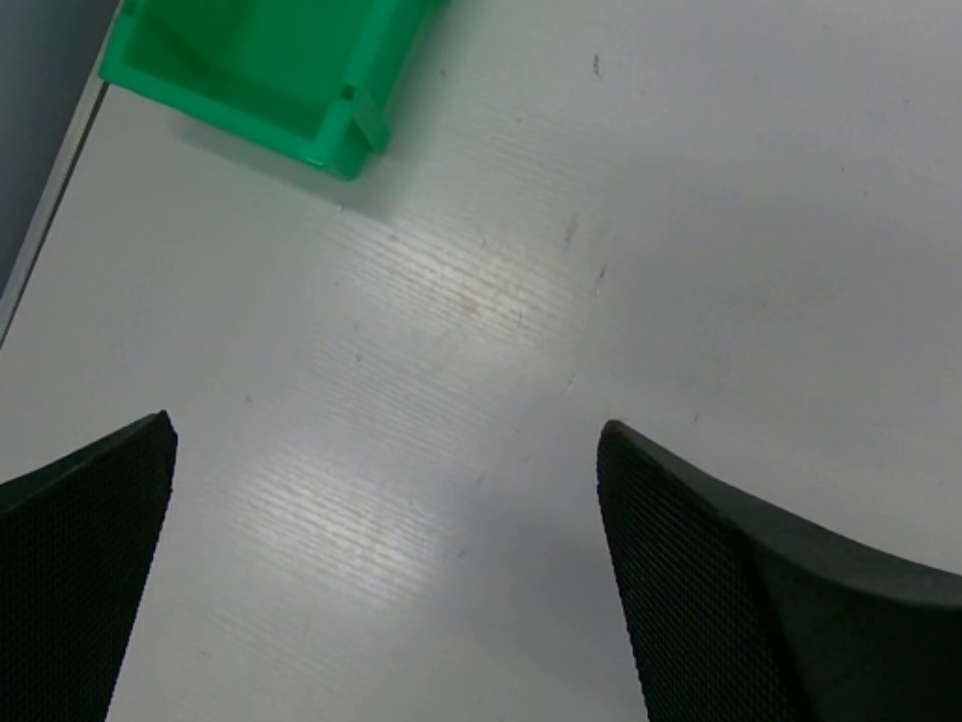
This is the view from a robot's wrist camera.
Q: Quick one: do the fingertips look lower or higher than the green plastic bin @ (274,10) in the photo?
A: The fingertips are lower in the photo.
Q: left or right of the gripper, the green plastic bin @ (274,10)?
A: For alignment with the green plastic bin @ (274,10), the direction of travel is left.
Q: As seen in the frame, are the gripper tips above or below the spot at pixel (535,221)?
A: In the frame, the gripper tips are below the spot at pixel (535,221).
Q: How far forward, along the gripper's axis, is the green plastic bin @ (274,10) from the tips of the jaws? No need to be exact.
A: In the pointing direction, the distance still to close between the jaws and the green plastic bin @ (274,10) is 0.32 metres.
